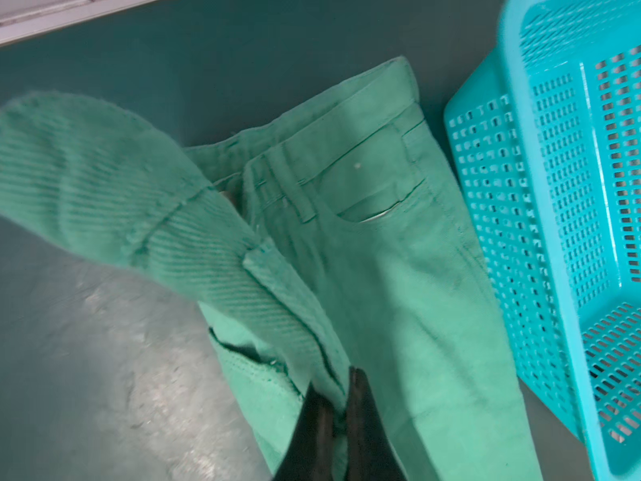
**Question:** If I drew a straight line from point (x=513, y=234) to point (x=41, y=322), how long would it be? In meters, please. Roughly is fine.
**Answer:** 0.33

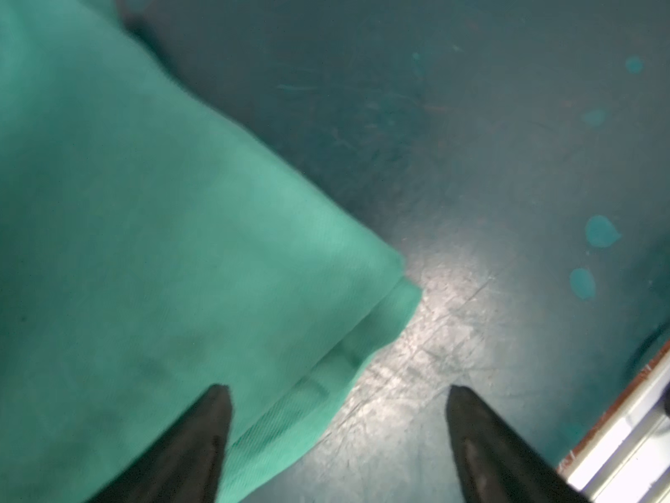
**Question:** If I drew a straight line from point (x=109, y=231) to point (x=275, y=15), how long would it be? In meters, please. Roughly is fine.
**Answer:** 0.13

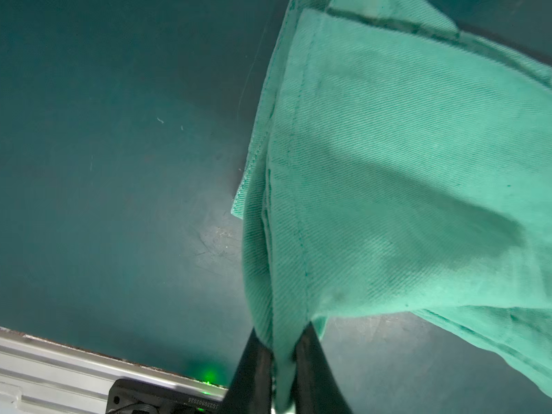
**Question:** If I drew a straight line from point (x=137, y=269) to point (x=129, y=200), how long would it be? In meters, please. Roughly is fine.
**Answer:** 0.06

